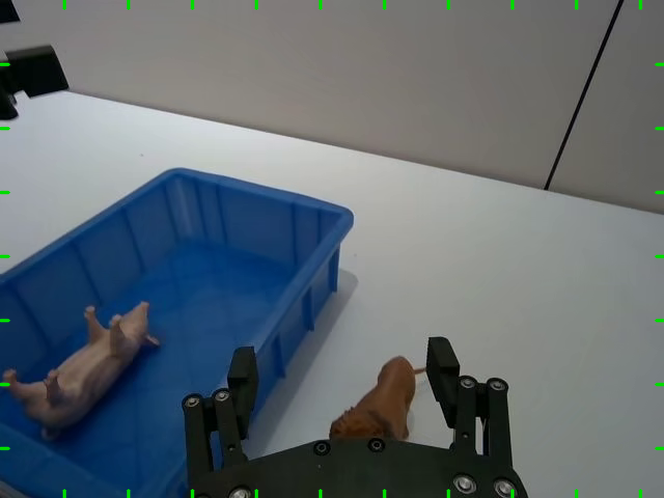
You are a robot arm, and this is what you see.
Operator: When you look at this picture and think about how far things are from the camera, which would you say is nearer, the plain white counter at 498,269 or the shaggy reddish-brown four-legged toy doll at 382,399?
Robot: The shaggy reddish-brown four-legged toy doll
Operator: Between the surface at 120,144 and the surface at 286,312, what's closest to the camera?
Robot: The surface at 286,312
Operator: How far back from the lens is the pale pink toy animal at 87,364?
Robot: 24.5 centimetres
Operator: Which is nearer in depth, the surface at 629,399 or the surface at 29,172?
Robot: The surface at 629,399
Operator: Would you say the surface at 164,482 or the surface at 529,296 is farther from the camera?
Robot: The surface at 529,296
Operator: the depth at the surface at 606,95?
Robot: 42.2 centimetres
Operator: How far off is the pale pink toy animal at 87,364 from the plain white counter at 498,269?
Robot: 33.7 centimetres
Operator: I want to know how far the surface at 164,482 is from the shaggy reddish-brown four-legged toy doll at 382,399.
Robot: 10.9 centimetres
